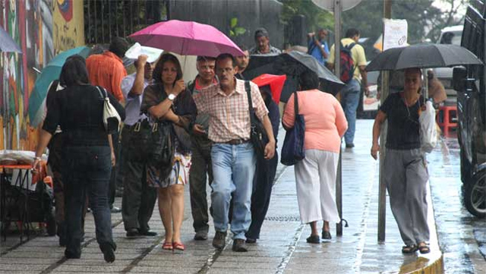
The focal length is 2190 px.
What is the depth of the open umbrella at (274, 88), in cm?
1989.1
